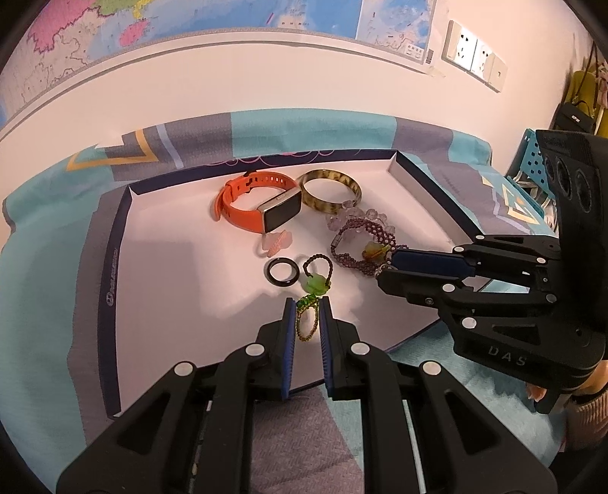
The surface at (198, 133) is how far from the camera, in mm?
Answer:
The depth is 234 mm.
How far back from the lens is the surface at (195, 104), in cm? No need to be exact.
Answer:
22 cm, roughly.
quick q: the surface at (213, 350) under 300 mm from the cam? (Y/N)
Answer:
Y.
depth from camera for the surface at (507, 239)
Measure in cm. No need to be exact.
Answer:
Estimated at 13 cm.
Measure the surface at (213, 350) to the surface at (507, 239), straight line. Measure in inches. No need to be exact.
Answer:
Estimated: 8 in.
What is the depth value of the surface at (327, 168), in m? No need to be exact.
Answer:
About 0.24 m from the camera.
